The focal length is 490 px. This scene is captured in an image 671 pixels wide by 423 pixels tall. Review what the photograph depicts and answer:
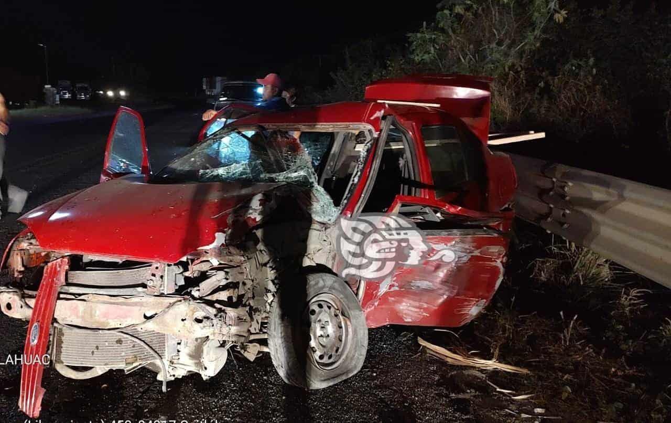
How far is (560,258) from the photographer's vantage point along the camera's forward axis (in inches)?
183

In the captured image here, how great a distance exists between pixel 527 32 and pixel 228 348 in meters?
7.70

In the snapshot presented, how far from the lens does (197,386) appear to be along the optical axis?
3.00 metres

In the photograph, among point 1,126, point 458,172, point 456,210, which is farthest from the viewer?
point 1,126

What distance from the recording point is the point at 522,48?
8.38 meters

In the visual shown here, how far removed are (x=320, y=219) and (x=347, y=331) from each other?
72cm

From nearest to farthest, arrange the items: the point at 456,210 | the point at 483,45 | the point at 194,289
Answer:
the point at 194,289, the point at 456,210, the point at 483,45

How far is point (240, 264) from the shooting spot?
9.14ft

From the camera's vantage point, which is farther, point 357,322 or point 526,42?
point 526,42

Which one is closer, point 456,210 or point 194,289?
point 194,289

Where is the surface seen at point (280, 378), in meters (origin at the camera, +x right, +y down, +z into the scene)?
(-0.35, 1.07, 3.14)

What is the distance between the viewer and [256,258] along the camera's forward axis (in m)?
2.89

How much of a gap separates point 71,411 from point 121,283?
72cm

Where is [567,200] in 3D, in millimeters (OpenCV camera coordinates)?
(2025, -98, 4266)

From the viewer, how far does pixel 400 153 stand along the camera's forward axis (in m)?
4.36

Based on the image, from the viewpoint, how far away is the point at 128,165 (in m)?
4.30

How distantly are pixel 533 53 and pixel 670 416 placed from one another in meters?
6.98

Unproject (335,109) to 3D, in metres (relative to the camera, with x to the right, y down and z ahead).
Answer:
(0.00, -0.78, 3.72)

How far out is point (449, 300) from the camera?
345 centimetres

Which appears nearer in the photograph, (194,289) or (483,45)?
(194,289)

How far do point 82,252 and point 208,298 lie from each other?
27.9 inches

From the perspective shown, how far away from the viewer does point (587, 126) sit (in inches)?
248

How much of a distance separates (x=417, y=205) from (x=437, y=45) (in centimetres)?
798
